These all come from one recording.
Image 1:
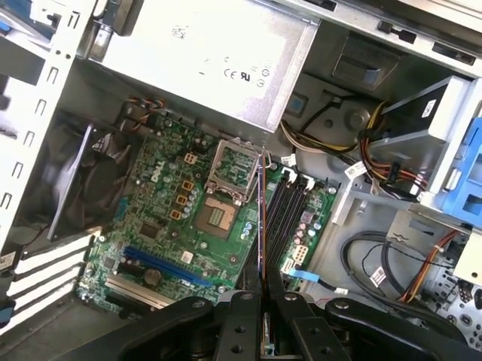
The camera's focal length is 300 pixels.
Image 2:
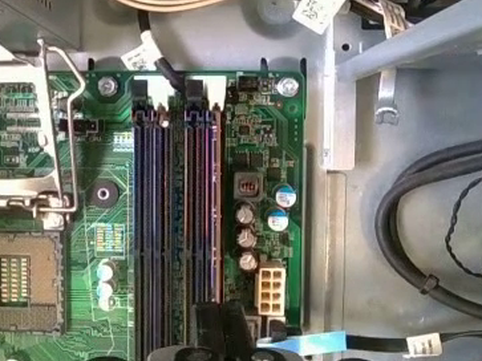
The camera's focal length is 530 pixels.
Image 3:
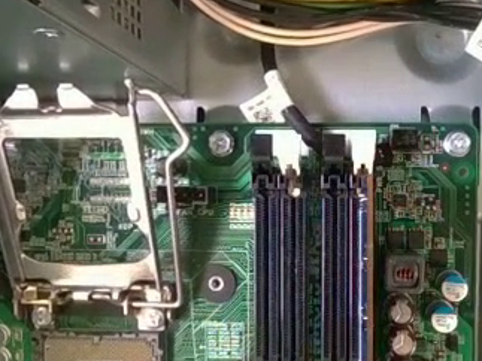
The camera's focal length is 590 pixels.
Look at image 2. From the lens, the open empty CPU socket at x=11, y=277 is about eight inches away.
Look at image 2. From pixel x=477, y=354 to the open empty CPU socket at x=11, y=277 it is eight inches.
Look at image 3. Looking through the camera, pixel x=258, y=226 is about seven inches away.
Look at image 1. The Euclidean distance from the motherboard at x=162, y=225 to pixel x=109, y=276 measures four inches.
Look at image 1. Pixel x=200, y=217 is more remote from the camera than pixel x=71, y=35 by six inches.
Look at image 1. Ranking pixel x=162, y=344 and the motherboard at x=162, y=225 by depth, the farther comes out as the motherboard at x=162, y=225.
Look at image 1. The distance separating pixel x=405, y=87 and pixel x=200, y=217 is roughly ten inches.
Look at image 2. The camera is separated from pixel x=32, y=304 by eight inches.
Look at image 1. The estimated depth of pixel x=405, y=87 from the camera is ten inches.
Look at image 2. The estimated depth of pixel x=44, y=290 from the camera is eight inches.
